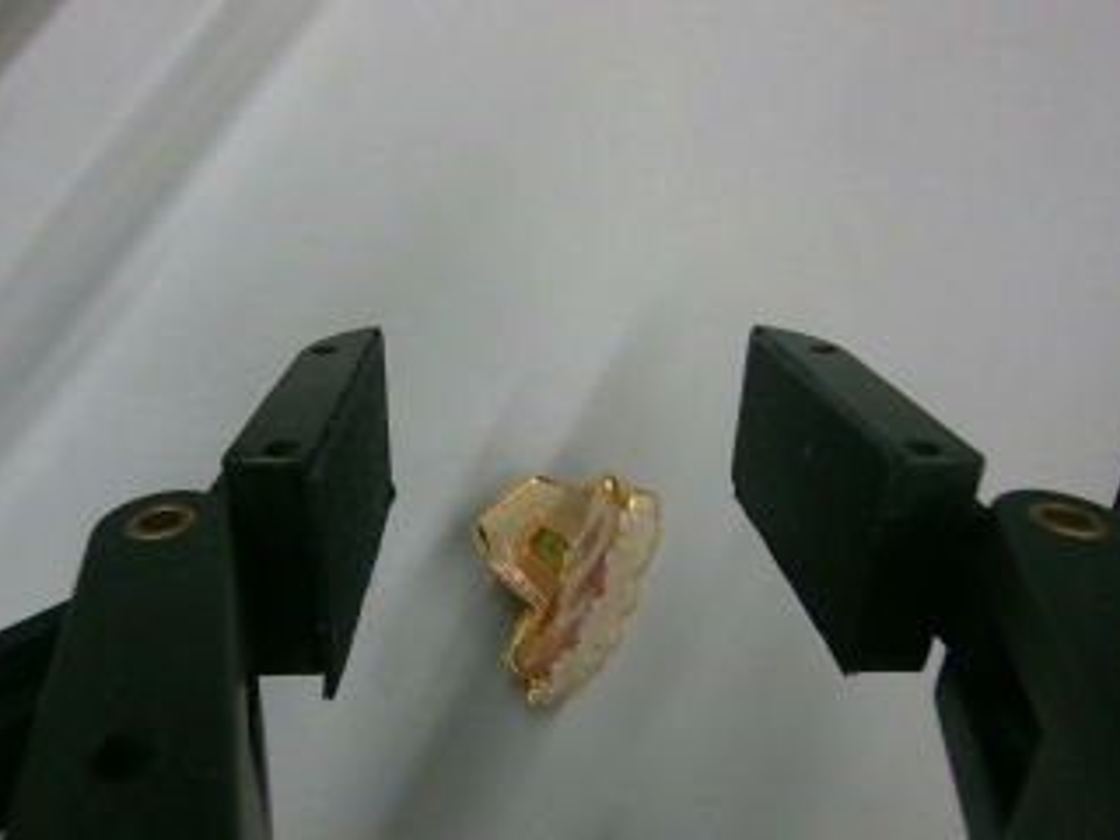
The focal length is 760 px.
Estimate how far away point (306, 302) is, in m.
0.139
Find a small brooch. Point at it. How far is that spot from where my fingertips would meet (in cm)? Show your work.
Where the fingertips would meet: at (580, 463), depth: about 11.2 cm
Small brooch: at (572, 582), depth: about 12.0 cm
Forward = object depth - fingertip depth = 12.0 - 11.2 = 0.8 cm
Right of the fingertips: about -0.1 cm
Down from the fingertips: about 1.9 cm
Distance = sqrt(forward^2 + right^2 + down^2) = sqrt(0.8^2 + (-0.1)^2 + 1.9^2) = 2.1 cm
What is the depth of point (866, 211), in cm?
15.5
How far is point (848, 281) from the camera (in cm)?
15.0
